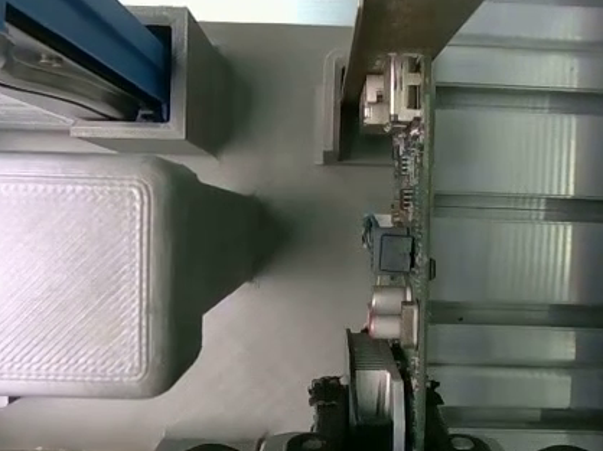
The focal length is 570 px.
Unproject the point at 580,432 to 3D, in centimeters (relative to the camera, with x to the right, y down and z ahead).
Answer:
(10.5, 7.8, 20.3)

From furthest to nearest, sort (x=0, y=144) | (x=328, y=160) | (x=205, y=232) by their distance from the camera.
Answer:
(x=0, y=144)
(x=328, y=160)
(x=205, y=232)

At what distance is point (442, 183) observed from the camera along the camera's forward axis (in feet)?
0.673

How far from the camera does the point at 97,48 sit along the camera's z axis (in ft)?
0.407

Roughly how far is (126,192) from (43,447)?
0.183 m

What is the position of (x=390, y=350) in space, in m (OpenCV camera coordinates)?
(0.022, 0.032, 0.141)

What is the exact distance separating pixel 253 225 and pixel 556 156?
11.2 centimetres

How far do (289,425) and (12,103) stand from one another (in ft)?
0.451

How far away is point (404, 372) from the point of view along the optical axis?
0.437 ft

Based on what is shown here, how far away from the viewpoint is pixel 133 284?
6.4 centimetres

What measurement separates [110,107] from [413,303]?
9.5 cm

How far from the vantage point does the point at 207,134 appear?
18.7cm

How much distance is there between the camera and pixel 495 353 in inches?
8.09

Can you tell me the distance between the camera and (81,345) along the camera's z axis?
0.065 meters

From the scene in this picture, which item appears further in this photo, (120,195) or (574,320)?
(574,320)

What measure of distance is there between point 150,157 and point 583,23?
0.189 metres

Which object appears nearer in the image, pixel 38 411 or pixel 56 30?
pixel 56 30

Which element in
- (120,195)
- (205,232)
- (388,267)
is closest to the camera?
(120,195)

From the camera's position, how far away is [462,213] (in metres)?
0.205

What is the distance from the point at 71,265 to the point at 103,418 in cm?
16.5

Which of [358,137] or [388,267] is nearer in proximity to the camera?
[388,267]

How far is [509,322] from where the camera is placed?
20.5cm

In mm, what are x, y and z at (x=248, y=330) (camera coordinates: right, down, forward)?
(-19, 38, 206)
